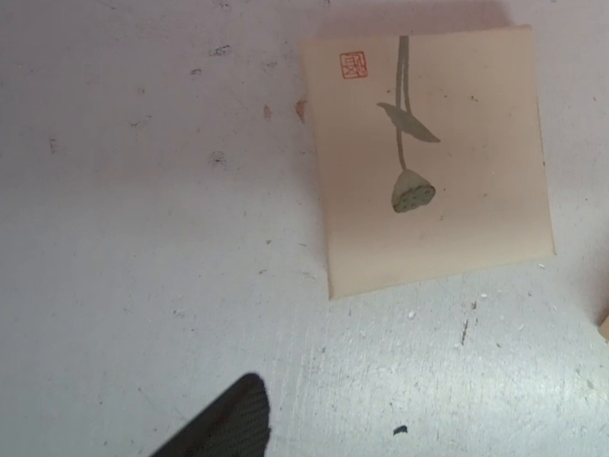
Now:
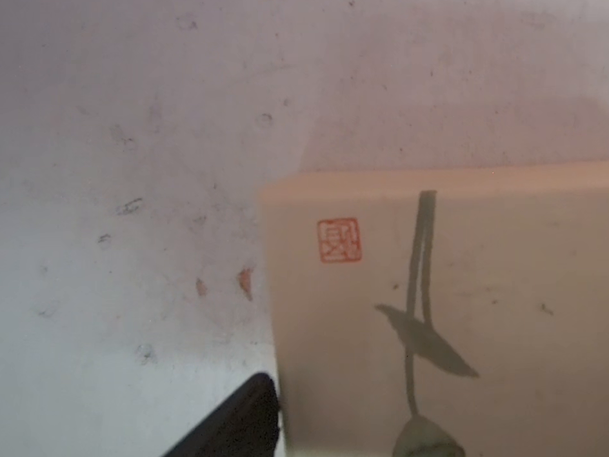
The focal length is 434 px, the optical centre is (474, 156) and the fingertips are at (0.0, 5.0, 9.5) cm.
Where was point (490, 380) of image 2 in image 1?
[447, 143]
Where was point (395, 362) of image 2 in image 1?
[390, 137]
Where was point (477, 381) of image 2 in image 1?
[439, 144]
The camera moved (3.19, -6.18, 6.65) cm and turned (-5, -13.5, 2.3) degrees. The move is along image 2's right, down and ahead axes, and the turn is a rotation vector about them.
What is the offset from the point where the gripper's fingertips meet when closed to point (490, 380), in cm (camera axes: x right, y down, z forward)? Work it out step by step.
Same point in image 1: (447, 143)
Lens distortion: small
Corrected for the turn = (447, 143) rotated by (5, 13.5, -2.3) degrees = (549, 103)
Disparity in y = 103 - 380 = -277 px
Pixels from centre = 103 - 156 = -53 px
Depth = (focal length · move down - pixels from centre · move ahead) / disparity = (434 · (-6.18) - (-53) · 6.65) / (-277) = (-2682.12 - (-352.45)) / (-277) = -2329.67 / (-277) = 8.4 cm
Right of the camera ≈ 0.3 cm
Down from the camera ≈ 4.1 cm
From the fingertips = (right, down, depth) - fingertips = (0.3, 4.1, 8.4) - (0.0, 5.0, 9.5) = (0.3, -0.9, -1.1) cm
Is that point where the fingertips would close? maybe
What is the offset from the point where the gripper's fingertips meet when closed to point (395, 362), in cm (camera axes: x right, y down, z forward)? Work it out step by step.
Same point in image 1: (390, 137)
Lens distortion: small
Corrected for the turn = (390, 137) rotated by (5, 13.5, -2.3) degrees = (492, 101)
Disparity in y = 101 - 362 = -261 px
Pixels from centre = 101 - 156 = -55 px
Depth = (focal length · move down - pixels from centre · move ahead) / disparity = (434 · (-6.18) - (-55) · 6.65) / (-261) = (-2682.12 - (-365.75)) / (-261) = -2316.37 / (-261) = 8.9 cm
Right of the camera ≈ -1.6 cm
Down from the camera ≈ 3.9 cm
From the fingertips = (right, down, depth) - fingertips = (-1.6, 3.9, 8.9) - (0.0, 5.0, 9.5) = (-1.6, -1.1, -0.6) cm
Is that point where the fingertips would close? maybe
